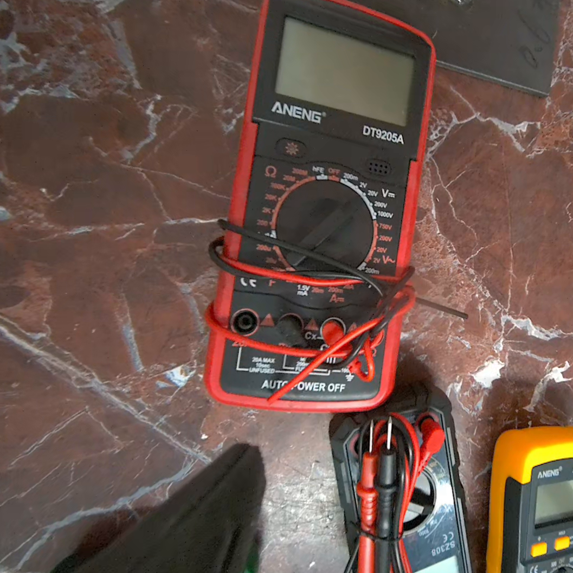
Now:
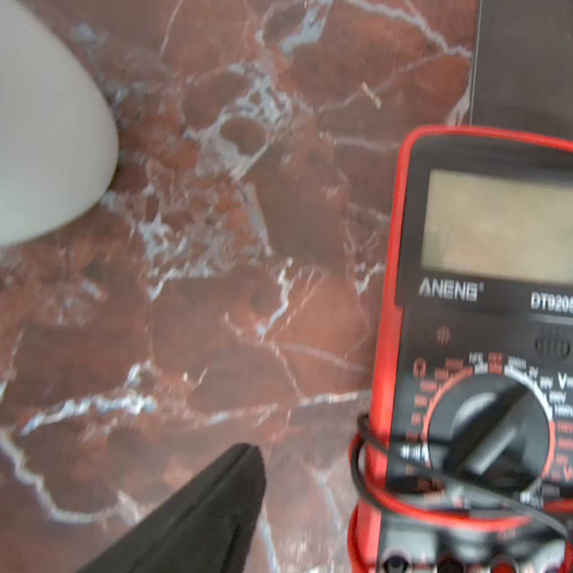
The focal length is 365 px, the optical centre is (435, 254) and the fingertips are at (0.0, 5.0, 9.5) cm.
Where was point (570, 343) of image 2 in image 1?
[391, 166]
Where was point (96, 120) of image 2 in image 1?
out of view
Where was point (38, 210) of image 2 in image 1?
out of view
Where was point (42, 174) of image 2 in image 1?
out of view
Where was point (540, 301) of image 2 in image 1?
[370, 132]
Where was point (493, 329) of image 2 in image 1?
[332, 148]
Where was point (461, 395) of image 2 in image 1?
[304, 195]
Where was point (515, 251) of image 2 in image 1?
[352, 93]
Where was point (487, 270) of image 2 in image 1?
[329, 104]
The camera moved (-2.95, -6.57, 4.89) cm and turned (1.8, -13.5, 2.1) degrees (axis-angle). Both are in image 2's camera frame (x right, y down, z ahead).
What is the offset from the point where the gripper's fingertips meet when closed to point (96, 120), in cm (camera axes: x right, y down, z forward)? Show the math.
Match in image 1: out of view, so can't triangulate
Depth ≈ 14.0 cm
Right of the camera ≈ -13.0 cm
Down from the camera ≈ -4.9 cm
From the fingertips = (right, down, depth) - fingertips = (-13.0, -4.9, 14.0) - (0.0, 5.0, 9.5) = (-13.0, -9.9, 4.5) cm
If I closed now, would that point be between the fingertips? no
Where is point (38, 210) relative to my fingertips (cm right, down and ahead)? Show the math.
Match in image 1: out of view, so can't triangulate
Depth ≈ 12.9 cm
Right of the camera = (x - centre x) * depth / focal length = (38 - 435) * 12.9 / 365 = -14.0 cm
Down from the camera = (y - centre y) * depth / focal length = (210 - 254) * 12.9 / 365 = -1.6 cm
From the fingertips = (right, down, depth) - fingertips = (-14.0, -1.6, 12.9) - (0.0, 5.0, 9.5) = (-14.0, -6.6, 3.4) cm
If I closed now, would that point be between the fingertips? no
